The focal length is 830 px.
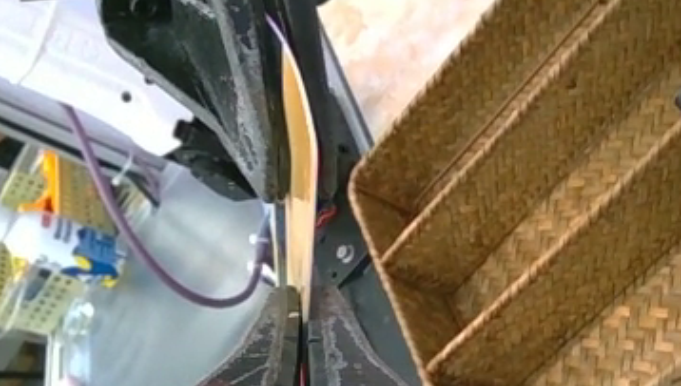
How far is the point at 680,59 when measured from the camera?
437 millimetres

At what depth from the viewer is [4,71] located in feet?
1.680

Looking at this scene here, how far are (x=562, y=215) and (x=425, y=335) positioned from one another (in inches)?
4.06

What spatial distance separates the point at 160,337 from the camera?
2.739ft

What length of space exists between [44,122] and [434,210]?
50.4 centimetres

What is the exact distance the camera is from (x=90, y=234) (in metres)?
0.954

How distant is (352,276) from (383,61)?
0.194 m

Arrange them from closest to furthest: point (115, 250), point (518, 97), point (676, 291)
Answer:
point (676, 291)
point (518, 97)
point (115, 250)

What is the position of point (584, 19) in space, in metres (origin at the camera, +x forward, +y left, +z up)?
(0.507, -0.150, 0.107)

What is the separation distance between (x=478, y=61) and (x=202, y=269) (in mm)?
407

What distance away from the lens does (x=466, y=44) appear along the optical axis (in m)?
0.500

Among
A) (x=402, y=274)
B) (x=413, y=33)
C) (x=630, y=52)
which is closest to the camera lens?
(x=630, y=52)

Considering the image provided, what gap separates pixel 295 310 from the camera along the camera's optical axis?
0.416 ft

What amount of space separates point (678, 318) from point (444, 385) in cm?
12.0

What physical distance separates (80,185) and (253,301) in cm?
45.9

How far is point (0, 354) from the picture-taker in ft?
9.486

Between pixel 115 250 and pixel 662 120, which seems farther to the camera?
pixel 115 250

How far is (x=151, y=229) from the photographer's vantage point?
3.177ft

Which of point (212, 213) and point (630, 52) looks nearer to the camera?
point (630, 52)

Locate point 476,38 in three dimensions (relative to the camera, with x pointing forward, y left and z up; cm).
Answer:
(50.0, -8.2, 9.3)

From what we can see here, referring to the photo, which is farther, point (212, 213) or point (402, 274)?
point (212, 213)

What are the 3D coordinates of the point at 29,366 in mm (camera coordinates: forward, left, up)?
(2928, 1114, -620)

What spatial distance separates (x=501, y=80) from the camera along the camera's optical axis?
0.522 meters
